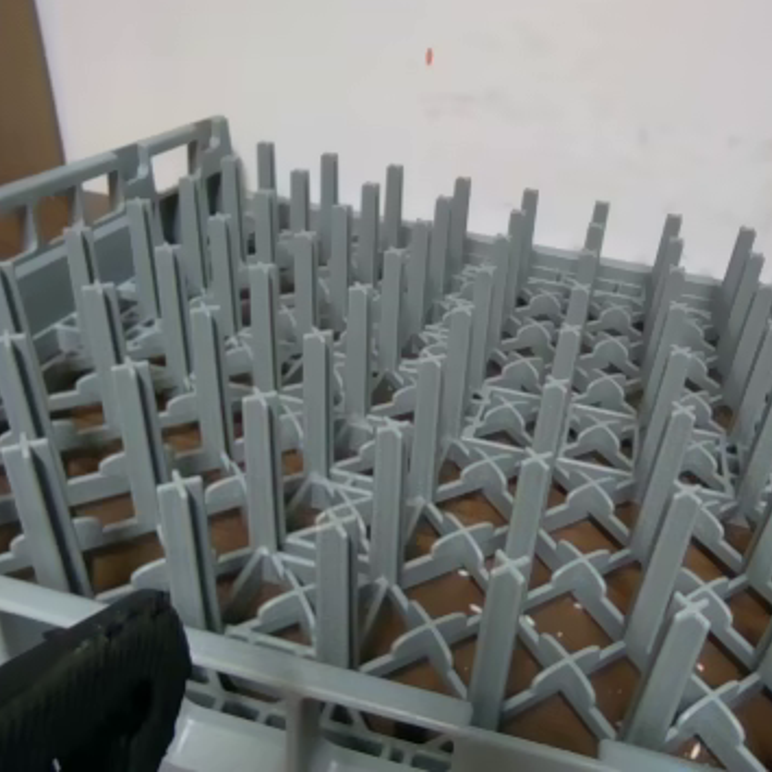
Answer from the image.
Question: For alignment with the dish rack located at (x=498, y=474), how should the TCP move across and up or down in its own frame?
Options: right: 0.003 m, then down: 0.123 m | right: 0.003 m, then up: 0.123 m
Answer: right: 0.003 m, then down: 0.123 m

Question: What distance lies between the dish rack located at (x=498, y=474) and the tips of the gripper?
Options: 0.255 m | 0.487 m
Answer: 0.255 m

